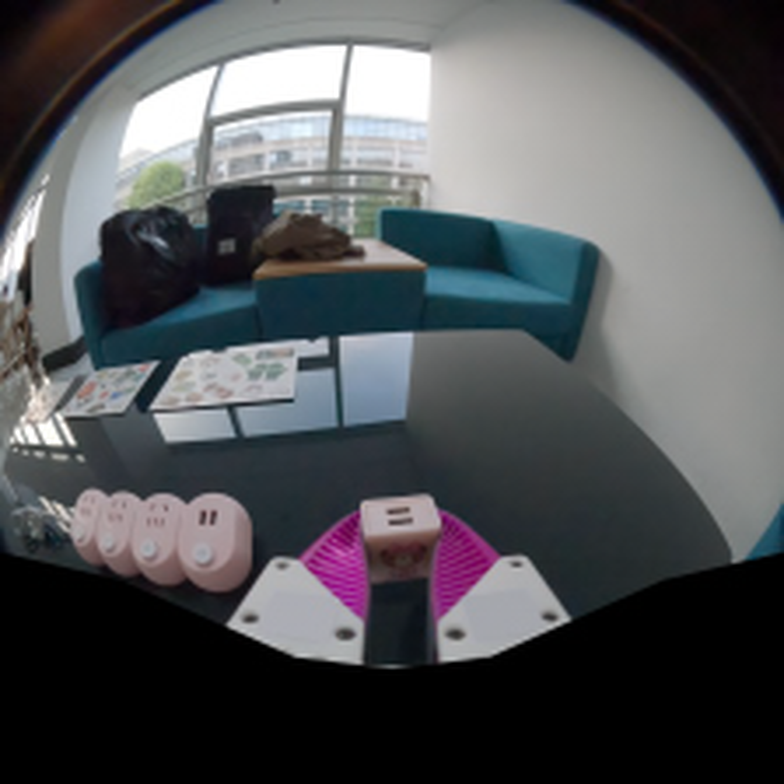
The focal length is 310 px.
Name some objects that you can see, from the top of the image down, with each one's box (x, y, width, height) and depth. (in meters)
- black backpack: [203, 186, 73, 101]; 0.943 m
- teal sofa: [378, 206, 220, 154]; 1.288 m
- brown jacket: [252, 210, 112, 52]; 0.752 m
- teal sofa: [74, 262, 188, 106]; 0.704 m
- sticker sheet: [150, 343, 148, 67]; 0.391 m
- pink power socket: [178, 494, 74, 98]; 0.152 m

